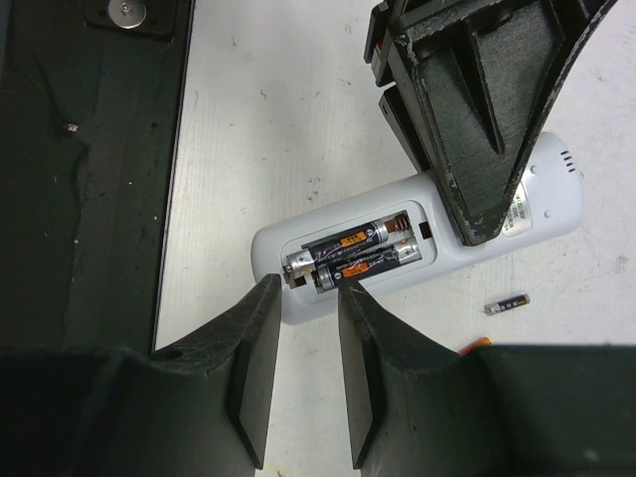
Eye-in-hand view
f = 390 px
The camera is separated from the bench at (299, 119) by 0.35 m.
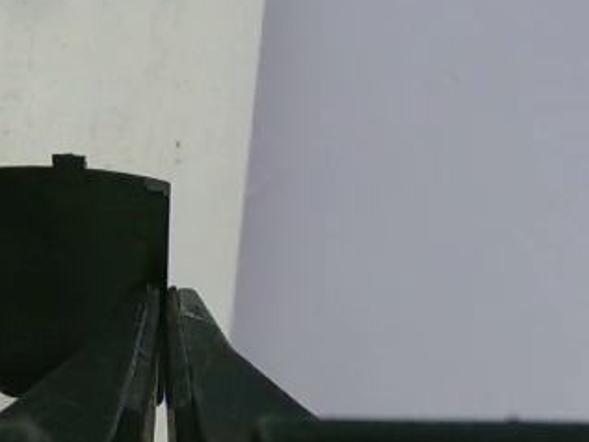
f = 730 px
The camera is separated from the spot at pixel (51, 385) by 0.09 m.
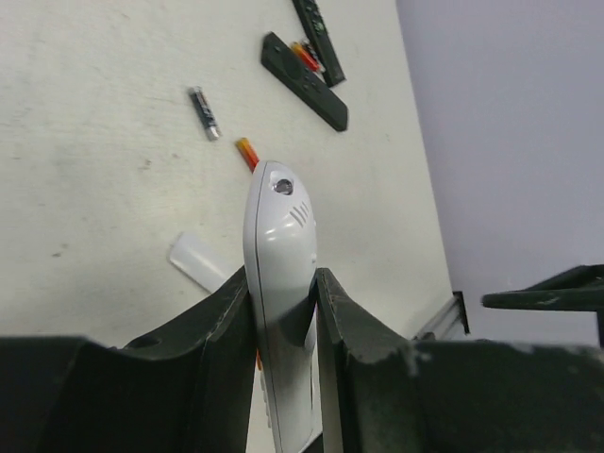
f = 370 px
The camera is separated from the white remote control at (276, 237) by 0.10 m.
